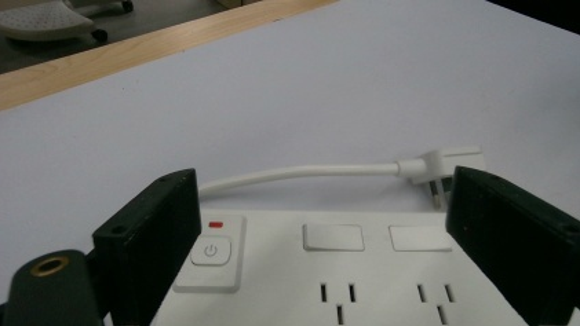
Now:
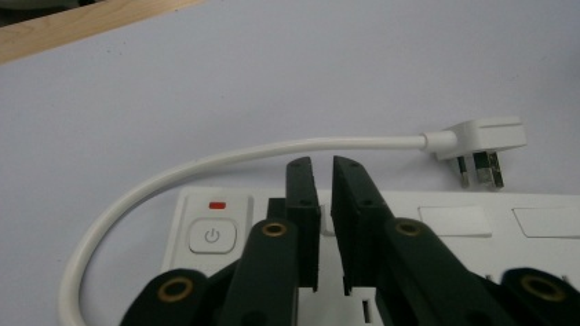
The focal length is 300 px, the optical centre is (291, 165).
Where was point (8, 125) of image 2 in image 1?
[37, 155]
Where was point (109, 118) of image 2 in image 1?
[123, 148]
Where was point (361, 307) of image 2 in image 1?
[336, 311]
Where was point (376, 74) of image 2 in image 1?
[361, 107]
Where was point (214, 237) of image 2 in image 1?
[212, 251]
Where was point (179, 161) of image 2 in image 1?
hidden
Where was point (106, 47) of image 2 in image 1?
[122, 84]
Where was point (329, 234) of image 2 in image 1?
[312, 249]
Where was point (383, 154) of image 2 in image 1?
[365, 179]
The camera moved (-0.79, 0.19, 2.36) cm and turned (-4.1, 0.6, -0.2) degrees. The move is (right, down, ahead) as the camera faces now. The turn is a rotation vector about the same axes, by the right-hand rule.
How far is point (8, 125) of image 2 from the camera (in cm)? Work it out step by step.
In image 1: (37, 155)
Lens distortion: small
Without the rotation = (37, 155) rotated by (4.1, -0.6, 0.2) degrees = (30, 132)
Parallax in x = 30 − 8 = 22 px
Pixels from centre = 30 − 291 = -261 px
Depth = (focal length × move right − pixels from centre × move ahead) ÷ parallax = (300 × (-0.79) − (-261) × 2.36) ÷ 22 = (-237 − (-615.96)) ÷ 22 = 378.96 ÷ 22 = 17.2 cm
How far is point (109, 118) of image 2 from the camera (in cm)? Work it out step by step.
In image 1: (123, 148)
Lens distortion: small
Without the rotation = (123, 148) rotated by (4.1, -0.6, 0.2) degrees = (118, 126)
Parallax in x = 118 − 109 = 9 px, too small to triangulate
Depth ≈ 18.6 cm
